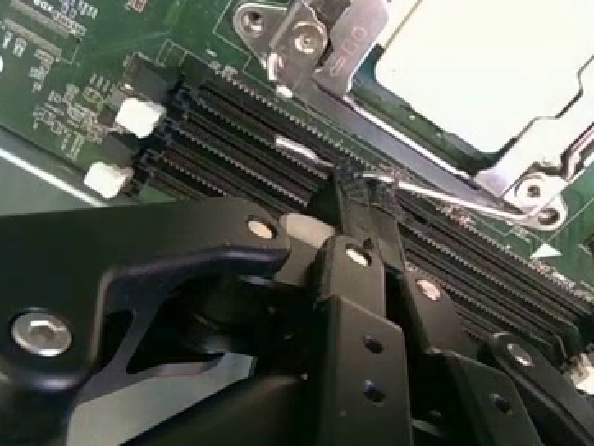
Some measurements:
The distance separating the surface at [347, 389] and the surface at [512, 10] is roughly 9.9 cm.
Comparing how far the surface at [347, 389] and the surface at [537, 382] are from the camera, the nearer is the surface at [347, 389].
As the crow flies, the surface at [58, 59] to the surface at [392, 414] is 12.9 cm.
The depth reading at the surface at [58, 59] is 16.5 cm.
